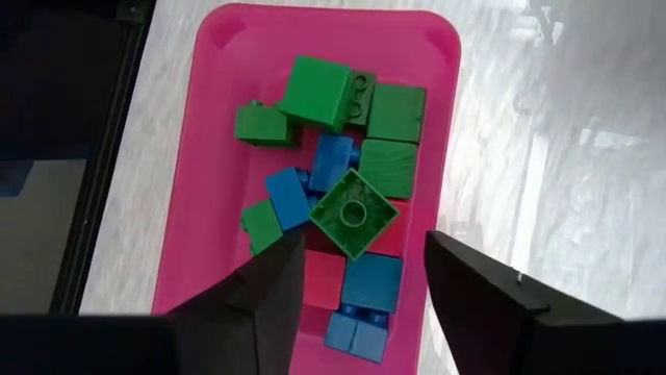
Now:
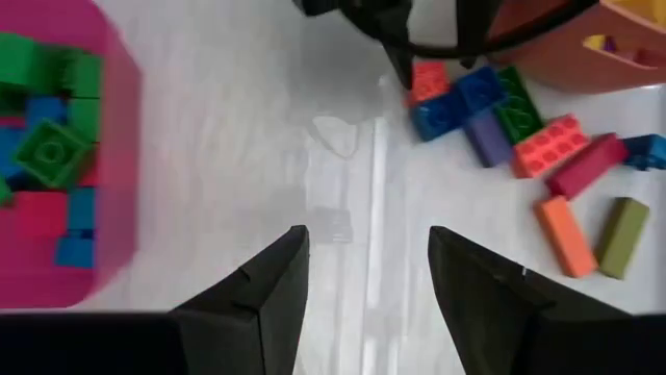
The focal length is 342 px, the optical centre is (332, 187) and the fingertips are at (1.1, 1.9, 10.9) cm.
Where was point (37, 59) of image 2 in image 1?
[346, 91]
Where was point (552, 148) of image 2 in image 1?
out of view
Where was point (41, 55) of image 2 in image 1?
[348, 86]
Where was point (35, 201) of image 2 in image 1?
[315, 262]
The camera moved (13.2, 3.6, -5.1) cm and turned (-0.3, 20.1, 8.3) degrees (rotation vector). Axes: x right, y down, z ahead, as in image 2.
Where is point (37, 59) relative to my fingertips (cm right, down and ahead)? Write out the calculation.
In image 1: (346, 91)
Lens distortion: small
With the camera's turn undone = (346, 91) rotated by (0.3, -20.1, -8.3) degrees = (207, 92)
Parallax in x = 207 - 37 = 170 px
Pixels from centre = 207 - 332 = -125 px
Depth = (focal length * move right - pixels from centre * move ahead) / parallax = (342 * 13.2 - (-125) * (-5.1)) / 170 = (4514.4 - 637.5) / 170 = 3876.9 / 170 = 22.8 cm
Right of the camera: about -19.9 cm
Down from the camera: about -8.7 cm
From the fingertips = (right, down, depth) - fingertips = (-19.9, -8.7, 22.8) - (1.1, 1.9, 10.9) = (-21.0, -10.6, 11.9) cm
Between the fingers? no
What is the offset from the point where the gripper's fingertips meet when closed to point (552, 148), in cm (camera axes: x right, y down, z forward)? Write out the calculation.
In image 1: out of view, so can't triangulate
Estimated depth: about 29.4 cm
Right of the camera: about 19.2 cm
Down from the camera: about -3.4 cm
From the fingertips = (right, down, depth) - fingertips = (19.2, -3.4, 29.4) - (1.1, 1.9, 10.9) = (18.1, -5.3, 18.5) cm
Between the fingers? no
